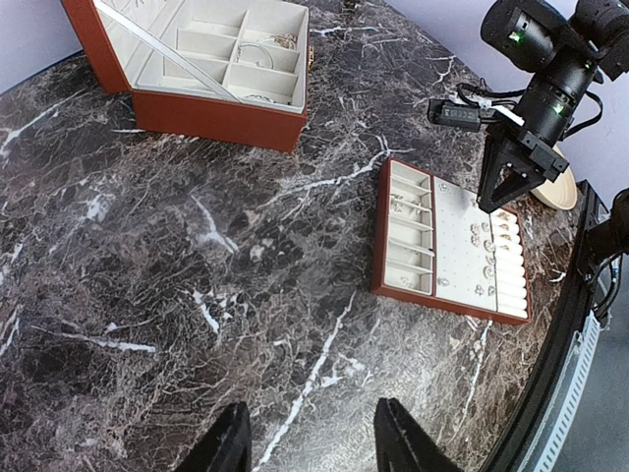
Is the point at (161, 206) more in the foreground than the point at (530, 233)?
yes

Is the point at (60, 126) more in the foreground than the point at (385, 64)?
yes

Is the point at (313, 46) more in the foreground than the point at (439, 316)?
no

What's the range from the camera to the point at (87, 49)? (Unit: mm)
215

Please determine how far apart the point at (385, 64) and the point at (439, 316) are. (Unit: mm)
398

